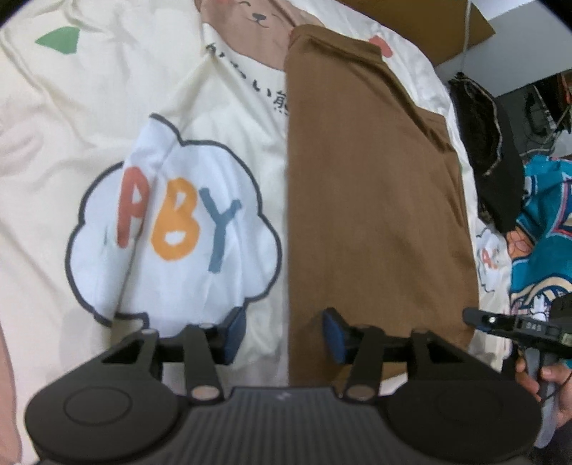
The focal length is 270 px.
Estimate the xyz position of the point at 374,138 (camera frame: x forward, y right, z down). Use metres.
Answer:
(0.228, 0.089, -0.108)

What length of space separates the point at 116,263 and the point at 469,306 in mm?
359

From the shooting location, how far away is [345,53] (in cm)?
22.1

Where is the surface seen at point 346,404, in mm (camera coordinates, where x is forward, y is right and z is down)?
(54, 15, 36)

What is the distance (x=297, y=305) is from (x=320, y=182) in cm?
9.2

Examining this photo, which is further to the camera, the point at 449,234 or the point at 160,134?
the point at 449,234

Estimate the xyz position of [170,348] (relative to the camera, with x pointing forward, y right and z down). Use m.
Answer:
(0.088, -0.042, 0.036)

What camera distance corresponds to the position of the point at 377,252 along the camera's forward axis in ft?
0.683

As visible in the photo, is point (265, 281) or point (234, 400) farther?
point (265, 281)

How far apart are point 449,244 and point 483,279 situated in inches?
8.14

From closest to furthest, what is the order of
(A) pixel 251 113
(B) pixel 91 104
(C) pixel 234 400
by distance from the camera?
(C) pixel 234 400 < (B) pixel 91 104 < (A) pixel 251 113

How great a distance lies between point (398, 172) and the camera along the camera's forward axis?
9.29 inches

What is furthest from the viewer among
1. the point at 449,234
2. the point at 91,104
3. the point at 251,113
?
the point at 449,234

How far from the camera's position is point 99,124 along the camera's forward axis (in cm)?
12.8

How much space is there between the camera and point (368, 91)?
0.769 ft

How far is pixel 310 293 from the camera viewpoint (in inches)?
6.91

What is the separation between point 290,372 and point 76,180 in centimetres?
18.5

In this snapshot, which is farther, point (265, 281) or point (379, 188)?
point (379, 188)

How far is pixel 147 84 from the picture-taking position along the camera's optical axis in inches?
5.81

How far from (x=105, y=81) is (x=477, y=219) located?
1.776 ft

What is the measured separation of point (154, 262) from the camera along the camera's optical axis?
139 mm

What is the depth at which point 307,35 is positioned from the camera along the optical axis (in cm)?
21.0

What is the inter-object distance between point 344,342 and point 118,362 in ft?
0.284
